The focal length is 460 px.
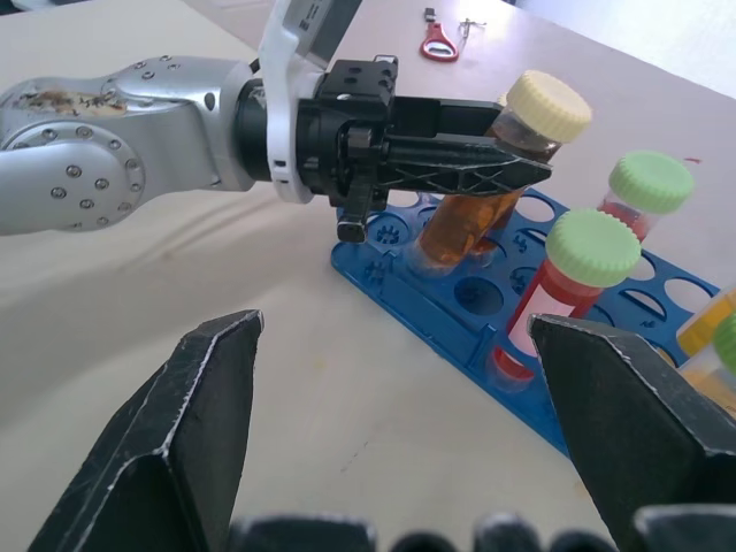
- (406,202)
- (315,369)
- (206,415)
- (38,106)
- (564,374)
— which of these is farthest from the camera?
(406,202)

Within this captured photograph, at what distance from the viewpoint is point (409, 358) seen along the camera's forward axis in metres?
0.273

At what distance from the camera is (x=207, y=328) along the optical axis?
0.271 ft

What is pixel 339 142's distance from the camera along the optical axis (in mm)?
198

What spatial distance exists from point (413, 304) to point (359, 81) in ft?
0.410

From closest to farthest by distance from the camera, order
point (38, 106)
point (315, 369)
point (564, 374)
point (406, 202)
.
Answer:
point (564, 374), point (38, 106), point (315, 369), point (406, 202)

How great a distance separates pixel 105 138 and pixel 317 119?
0.089 metres

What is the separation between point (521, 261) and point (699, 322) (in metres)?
0.095

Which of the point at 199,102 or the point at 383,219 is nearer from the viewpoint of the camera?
the point at 199,102

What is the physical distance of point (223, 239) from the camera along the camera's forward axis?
31.0 cm

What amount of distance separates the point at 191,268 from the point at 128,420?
0.798 feet

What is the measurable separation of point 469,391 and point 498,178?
0.128 m

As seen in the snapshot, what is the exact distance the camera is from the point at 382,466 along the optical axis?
0.228 meters

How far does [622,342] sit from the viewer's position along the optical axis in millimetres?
75

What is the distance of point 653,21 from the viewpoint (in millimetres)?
826

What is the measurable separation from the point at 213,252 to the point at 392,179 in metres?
0.149

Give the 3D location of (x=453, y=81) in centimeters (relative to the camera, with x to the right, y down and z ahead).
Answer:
(10.1, -21.8, 50.5)

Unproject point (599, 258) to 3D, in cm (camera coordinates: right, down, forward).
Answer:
(9.2, -0.7, 17.5)

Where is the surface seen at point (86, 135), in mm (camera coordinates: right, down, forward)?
(-113, -58, 184)

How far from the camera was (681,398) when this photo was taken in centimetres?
6.4

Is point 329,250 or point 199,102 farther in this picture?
point 329,250

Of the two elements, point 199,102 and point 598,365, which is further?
point 199,102

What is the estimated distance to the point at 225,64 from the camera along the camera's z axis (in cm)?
20.5
